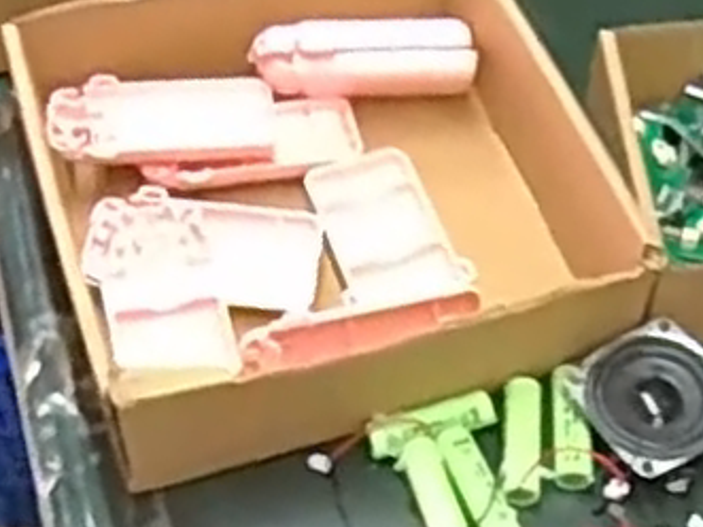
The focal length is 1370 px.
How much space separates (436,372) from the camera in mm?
513

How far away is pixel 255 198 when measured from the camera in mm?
585

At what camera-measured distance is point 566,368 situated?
522 millimetres

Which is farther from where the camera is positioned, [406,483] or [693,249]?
[693,249]

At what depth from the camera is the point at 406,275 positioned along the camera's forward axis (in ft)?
1.829

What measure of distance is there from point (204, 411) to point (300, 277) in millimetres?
95

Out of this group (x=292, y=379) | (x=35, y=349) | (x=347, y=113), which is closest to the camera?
(x=292, y=379)

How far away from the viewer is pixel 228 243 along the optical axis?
0.552 m

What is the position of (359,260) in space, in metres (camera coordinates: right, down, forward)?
(0.003, -0.001, 0.558)

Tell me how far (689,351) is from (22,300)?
0.266 metres

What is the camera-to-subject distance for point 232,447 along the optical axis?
0.497 m

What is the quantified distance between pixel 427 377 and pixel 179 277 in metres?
0.109

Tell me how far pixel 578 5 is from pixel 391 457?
277mm

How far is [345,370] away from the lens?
0.495 meters

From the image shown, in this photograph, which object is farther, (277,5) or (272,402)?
(277,5)

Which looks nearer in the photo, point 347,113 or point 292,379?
point 292,379

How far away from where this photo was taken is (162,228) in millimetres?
552

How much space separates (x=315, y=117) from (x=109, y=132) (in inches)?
3.57

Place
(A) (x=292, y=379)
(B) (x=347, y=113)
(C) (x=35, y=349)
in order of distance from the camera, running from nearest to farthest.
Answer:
1. (A) (x=292, y=379)
2. (C) (x=35, y=349)
3. (B) (x=347, y=113)

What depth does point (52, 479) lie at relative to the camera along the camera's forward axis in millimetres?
509

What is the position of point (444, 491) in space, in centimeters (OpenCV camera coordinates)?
(3.4, 8.3, 49.7)

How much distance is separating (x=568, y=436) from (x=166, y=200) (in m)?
0.186

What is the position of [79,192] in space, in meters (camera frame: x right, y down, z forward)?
(-0.118, -0.031, 0.598)
